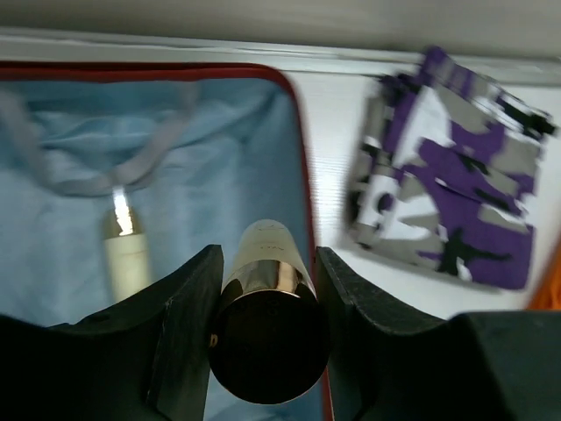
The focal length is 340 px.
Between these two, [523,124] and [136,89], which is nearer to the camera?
[136,89]

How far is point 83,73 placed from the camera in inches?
12.35

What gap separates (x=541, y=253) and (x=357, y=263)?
295 millimetres

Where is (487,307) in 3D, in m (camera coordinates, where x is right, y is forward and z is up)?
(0.292, 0.485, -0.131)

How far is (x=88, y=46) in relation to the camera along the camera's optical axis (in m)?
0.428

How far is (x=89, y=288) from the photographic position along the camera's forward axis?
38.4 centimetres

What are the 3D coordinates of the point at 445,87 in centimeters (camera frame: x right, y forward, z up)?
(22.1, 46.1, 17.4)

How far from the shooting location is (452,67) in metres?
0.467

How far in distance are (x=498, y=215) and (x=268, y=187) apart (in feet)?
1.025

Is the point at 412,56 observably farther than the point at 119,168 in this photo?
Yes

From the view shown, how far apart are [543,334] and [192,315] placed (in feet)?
0.282

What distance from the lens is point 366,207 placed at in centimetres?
42.5

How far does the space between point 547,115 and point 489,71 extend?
108mm

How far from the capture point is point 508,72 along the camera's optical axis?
538 millimetres

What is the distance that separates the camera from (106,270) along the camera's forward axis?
38.9 cm

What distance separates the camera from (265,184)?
0.412 metres

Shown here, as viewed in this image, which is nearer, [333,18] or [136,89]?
[136,89]
